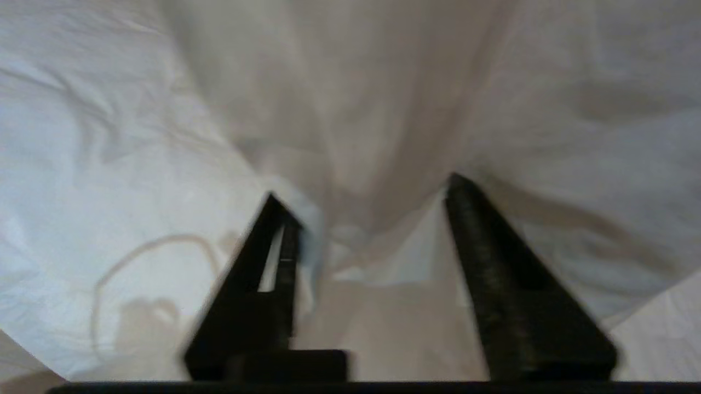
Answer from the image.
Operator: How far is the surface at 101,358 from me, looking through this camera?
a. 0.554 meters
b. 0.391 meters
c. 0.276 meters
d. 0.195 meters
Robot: b
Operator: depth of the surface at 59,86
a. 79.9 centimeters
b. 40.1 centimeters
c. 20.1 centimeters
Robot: b
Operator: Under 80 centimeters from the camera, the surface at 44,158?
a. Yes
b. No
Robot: a
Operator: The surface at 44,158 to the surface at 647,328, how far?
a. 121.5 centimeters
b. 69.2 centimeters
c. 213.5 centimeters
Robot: b
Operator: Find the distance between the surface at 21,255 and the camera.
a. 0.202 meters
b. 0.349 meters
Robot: b
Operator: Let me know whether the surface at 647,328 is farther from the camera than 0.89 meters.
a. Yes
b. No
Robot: b
